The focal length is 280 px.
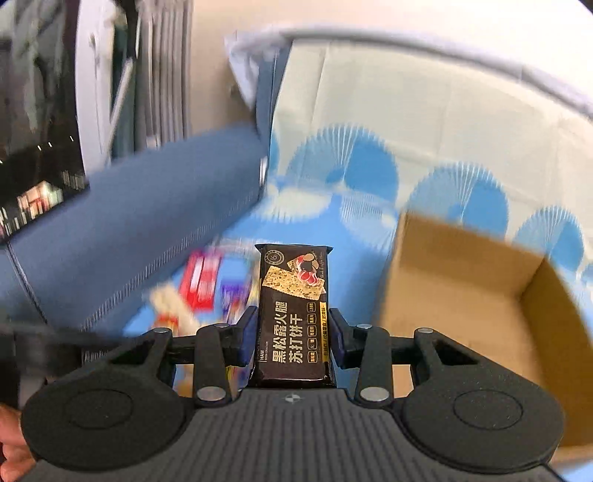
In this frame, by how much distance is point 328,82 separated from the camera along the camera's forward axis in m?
0.576

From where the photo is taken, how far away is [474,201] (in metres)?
0.549

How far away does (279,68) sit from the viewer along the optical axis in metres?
0.595

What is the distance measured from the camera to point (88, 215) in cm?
27.6

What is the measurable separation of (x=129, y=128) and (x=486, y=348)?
1.034 m

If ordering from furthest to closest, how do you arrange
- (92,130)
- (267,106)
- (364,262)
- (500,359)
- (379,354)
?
(92,130)
(267,106)
(364,262)
(500,359)
(379,354)

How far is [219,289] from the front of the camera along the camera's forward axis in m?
0.408

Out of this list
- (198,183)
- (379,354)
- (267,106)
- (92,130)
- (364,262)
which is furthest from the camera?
(92,130)

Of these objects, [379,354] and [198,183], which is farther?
[198,183]

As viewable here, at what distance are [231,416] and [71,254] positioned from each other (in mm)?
316

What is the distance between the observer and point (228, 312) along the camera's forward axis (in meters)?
0.368

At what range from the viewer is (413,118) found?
54.1 cm

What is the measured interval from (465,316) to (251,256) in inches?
14.40

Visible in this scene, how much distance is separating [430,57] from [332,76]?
249 millimetres

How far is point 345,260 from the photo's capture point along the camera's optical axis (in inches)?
19.66

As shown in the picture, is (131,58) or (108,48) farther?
(108,48)

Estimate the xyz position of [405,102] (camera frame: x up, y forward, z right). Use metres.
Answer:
(0.333, 0.534, 0.256)

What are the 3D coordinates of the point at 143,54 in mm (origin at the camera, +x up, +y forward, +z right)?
(557, 560, -431)

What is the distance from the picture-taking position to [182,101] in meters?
0.882

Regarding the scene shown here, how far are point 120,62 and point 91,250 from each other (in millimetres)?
723

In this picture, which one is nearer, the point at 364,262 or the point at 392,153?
the point at 364,262

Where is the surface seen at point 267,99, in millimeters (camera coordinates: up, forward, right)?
(377, 626, -67)

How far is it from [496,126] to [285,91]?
52.2 cm
